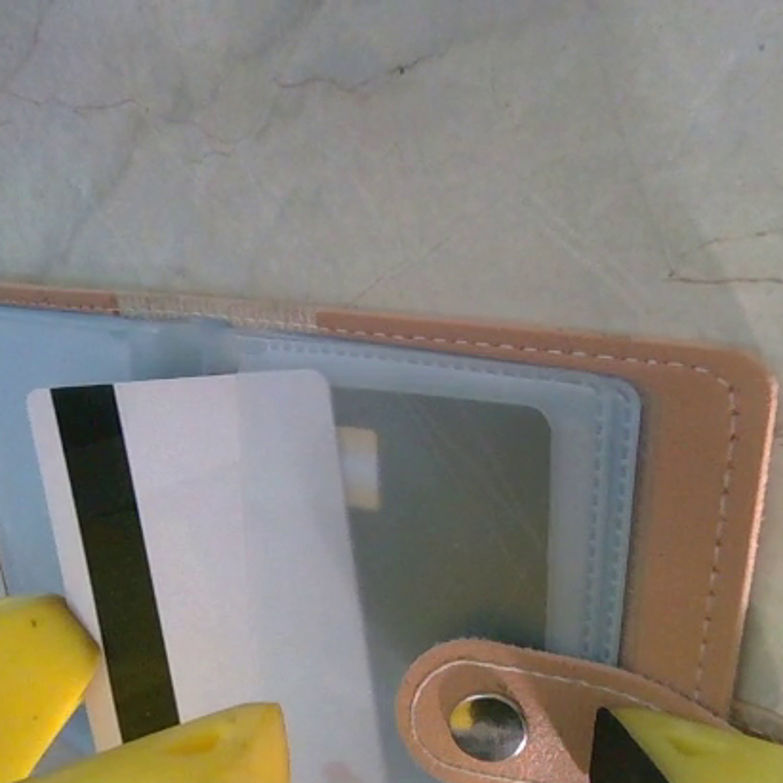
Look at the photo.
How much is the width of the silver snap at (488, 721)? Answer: Close to 0.010 m.
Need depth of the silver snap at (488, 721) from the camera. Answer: 0.095 m from the camera.
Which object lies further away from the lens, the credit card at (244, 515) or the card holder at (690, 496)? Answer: The credit card, I'd say.
